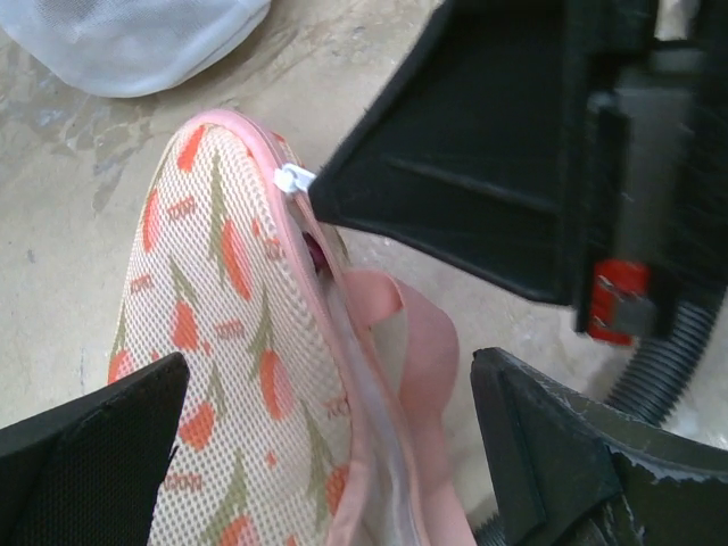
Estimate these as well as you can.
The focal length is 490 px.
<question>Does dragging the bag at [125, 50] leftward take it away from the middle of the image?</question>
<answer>Yes.</answer>
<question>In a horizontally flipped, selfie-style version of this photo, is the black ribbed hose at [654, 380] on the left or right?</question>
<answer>Left.</answer>
